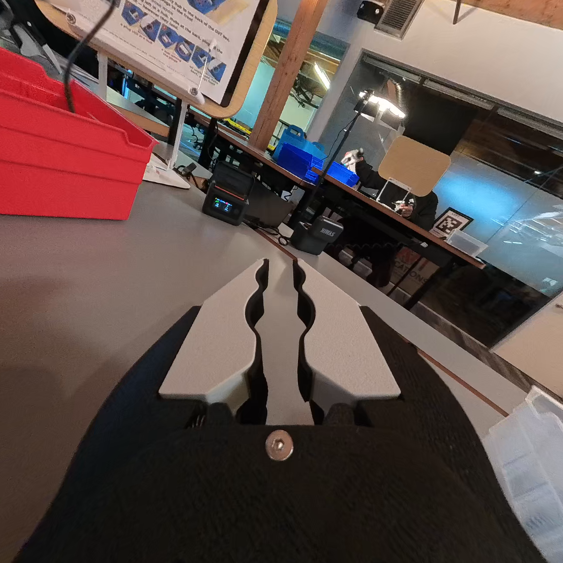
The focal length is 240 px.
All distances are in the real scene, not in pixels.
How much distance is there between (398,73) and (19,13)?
4.061 meters

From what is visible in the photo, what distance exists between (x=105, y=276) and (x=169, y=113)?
288.4 cm

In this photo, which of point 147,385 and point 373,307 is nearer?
point 147,385

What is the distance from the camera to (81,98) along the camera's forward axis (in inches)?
12.51

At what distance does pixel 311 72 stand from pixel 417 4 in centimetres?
145.8

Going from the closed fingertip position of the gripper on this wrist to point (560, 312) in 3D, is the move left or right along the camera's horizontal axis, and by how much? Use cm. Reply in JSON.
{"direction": "right", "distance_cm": 333.9}

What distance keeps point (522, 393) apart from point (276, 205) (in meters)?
0.638

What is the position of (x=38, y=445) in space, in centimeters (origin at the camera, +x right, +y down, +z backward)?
(-11.3, 7.6, -10.9)

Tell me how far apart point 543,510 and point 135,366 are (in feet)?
0.730

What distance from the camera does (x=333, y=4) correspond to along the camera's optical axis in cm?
321.3

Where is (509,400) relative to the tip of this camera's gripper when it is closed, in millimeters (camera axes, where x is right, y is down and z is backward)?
(390, 216, -251)

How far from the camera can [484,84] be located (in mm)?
2715

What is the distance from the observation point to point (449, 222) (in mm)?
2218

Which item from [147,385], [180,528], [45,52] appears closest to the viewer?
[180,528]

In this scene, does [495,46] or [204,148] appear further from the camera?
[495,46]

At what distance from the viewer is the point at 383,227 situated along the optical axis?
1532 mm

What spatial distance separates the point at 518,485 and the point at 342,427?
196 mm

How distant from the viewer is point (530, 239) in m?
2.850

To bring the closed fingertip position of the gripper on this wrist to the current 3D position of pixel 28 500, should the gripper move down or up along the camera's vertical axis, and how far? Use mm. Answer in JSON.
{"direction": "down", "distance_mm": 103}

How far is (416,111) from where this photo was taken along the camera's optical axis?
1.251m

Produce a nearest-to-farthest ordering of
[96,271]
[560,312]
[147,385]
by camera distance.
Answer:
1. [147,385]
2. [96,271]
3. [560,312]

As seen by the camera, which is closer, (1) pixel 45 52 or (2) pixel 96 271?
(2) pixel 96 271

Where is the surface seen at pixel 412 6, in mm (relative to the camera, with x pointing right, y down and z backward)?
(1567, -3302, -2834)

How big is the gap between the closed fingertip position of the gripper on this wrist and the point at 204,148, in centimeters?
234.3

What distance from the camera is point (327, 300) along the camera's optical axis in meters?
0.098

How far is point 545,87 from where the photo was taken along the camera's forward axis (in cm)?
250.2

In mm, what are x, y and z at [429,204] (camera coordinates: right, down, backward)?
(1282, -666, -2051)
